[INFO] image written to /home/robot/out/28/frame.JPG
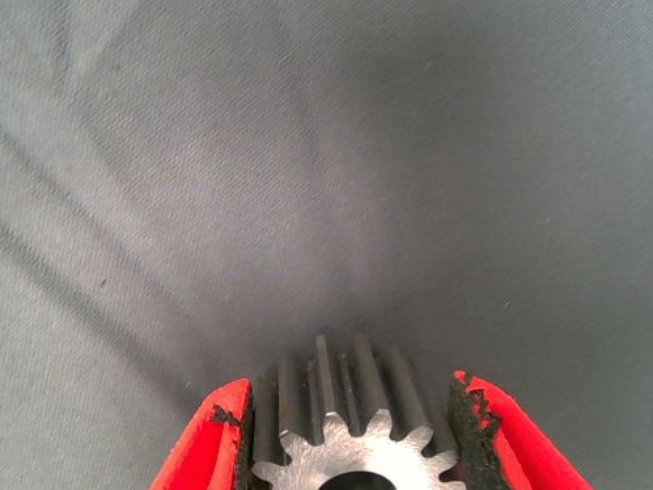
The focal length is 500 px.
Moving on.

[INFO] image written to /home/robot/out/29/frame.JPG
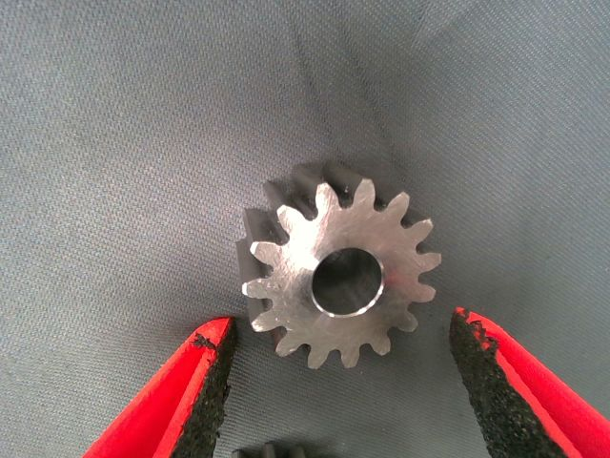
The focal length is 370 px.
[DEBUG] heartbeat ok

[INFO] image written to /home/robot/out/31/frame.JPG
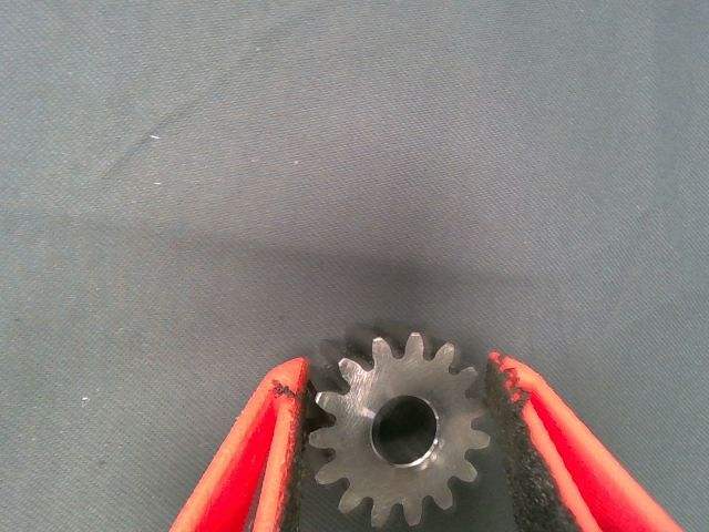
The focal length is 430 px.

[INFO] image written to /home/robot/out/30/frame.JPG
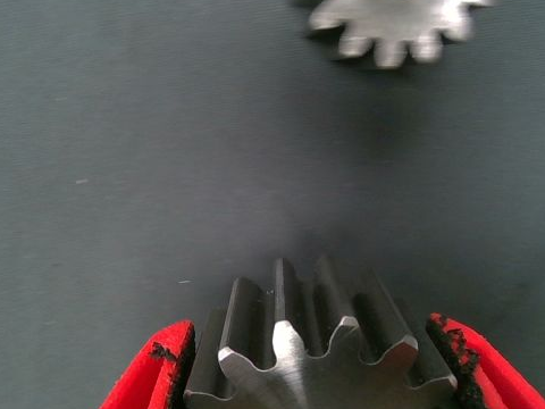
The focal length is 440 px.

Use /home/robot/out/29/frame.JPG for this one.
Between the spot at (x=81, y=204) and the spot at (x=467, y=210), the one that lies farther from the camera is the spot at (x=467, y=210).
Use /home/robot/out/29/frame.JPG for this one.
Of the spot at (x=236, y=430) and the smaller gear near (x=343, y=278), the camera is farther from the spot at (x=236, y=430).
